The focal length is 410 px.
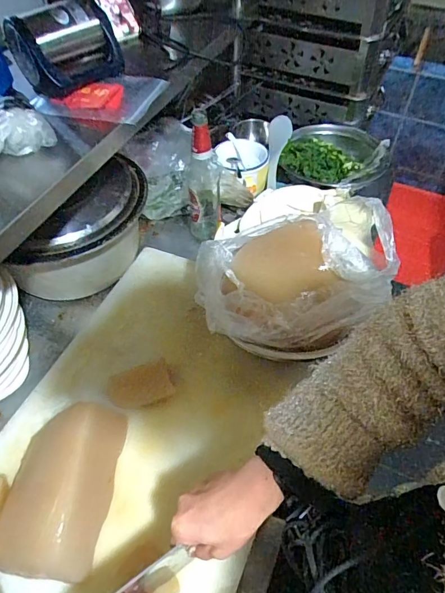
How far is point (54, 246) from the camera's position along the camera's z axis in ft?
2.12

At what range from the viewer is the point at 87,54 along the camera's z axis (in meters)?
0.63

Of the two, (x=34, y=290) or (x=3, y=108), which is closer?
(x=3, y=108)

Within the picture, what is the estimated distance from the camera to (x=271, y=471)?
37.6cm

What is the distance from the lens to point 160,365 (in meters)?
0.66

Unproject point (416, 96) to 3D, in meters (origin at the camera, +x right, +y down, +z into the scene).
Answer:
(0.946, -0.974, 1.989)

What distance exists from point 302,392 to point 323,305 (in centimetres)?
19.7

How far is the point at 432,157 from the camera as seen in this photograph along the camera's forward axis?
7.043 feet

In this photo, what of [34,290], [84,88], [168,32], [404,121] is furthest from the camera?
[404,121]

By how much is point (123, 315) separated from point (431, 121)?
2039mm

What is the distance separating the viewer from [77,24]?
0.61 metres

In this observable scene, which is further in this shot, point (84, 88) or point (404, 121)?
point (404, 121)

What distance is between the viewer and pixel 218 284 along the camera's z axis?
64.9cm

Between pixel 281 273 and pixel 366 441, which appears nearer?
pixel 366 441

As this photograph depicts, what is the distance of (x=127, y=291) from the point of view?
0.77m

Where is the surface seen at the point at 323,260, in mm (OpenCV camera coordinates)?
(168, -60, 681)

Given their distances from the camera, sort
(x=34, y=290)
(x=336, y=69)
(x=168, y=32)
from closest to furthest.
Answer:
1. (x=34, y=290)
2. (x=168, y=32)
3. (x=336, y=69)

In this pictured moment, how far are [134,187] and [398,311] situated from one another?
1.857 feet

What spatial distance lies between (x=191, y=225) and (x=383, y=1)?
59.6cm

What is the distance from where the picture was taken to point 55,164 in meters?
0.56

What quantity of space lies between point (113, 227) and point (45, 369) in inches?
10.62

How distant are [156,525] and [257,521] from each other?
207 mm

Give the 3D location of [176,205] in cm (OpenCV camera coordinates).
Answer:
(-9.7, -19.4, 86.5)
